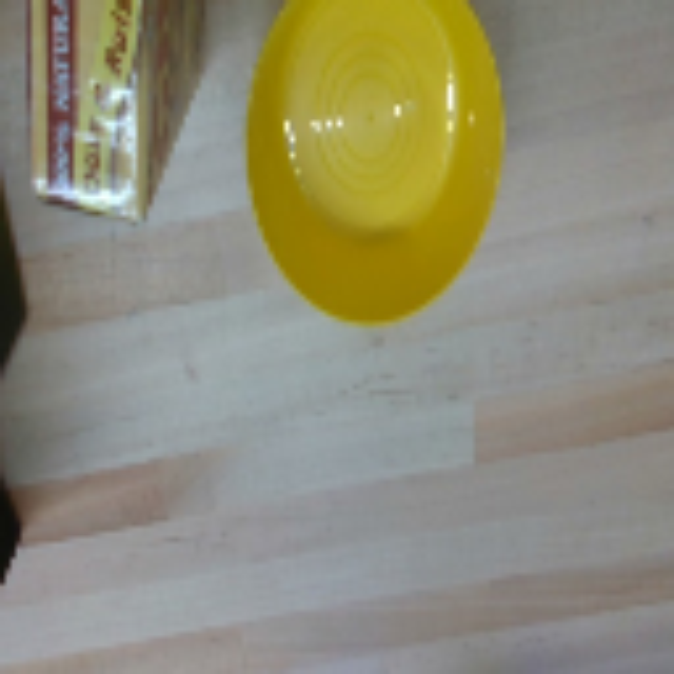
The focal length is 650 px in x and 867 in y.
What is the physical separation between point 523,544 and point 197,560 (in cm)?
22.0

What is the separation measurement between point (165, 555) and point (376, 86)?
267 millimetres

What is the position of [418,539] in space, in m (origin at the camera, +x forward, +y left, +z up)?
(0.438, -0.054, -0.103)

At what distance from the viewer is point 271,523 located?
43.4 cm

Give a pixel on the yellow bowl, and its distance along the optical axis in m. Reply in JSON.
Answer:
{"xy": [376, 144], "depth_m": 0.360}

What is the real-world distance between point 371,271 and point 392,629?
0.215 meters

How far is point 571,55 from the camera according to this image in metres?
0.346

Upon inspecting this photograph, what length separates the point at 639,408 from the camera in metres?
0.410

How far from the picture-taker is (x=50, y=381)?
0.400m

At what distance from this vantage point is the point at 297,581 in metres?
0.449

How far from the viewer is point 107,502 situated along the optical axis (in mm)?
428

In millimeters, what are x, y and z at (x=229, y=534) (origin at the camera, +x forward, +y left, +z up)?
(435, 73, -99)

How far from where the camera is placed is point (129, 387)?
15.80 inches

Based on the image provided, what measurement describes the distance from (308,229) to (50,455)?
20.5cm

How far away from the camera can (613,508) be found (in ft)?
1.420
